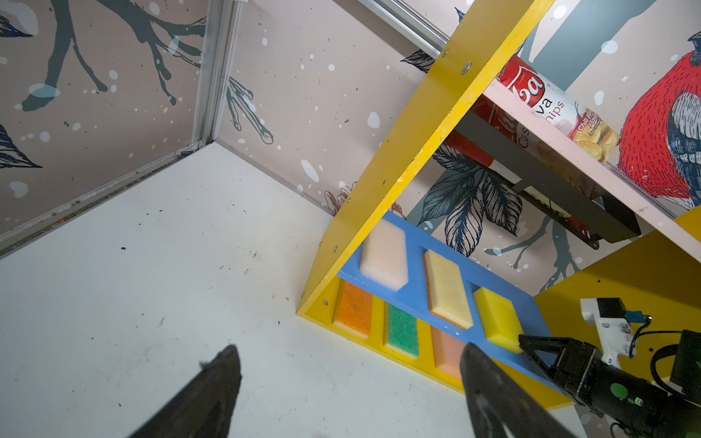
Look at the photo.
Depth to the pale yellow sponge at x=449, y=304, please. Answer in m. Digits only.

0.385

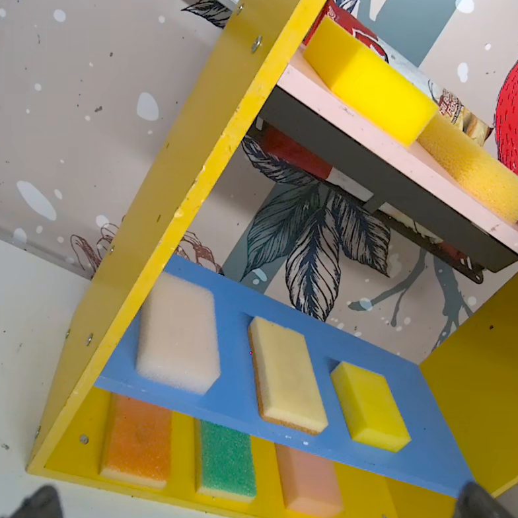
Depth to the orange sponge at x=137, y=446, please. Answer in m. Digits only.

0.462

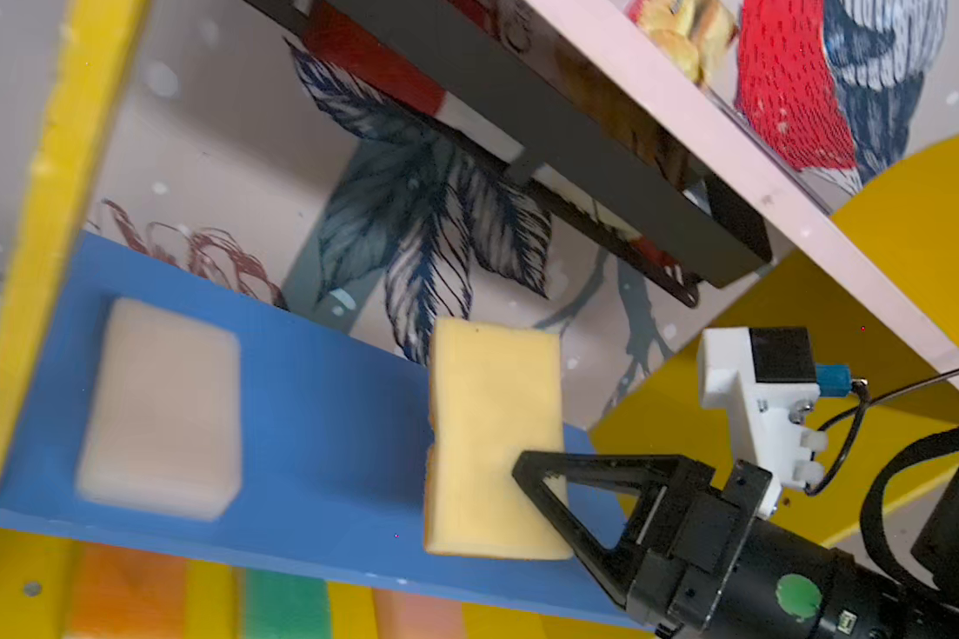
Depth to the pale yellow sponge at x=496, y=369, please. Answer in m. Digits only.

0.314

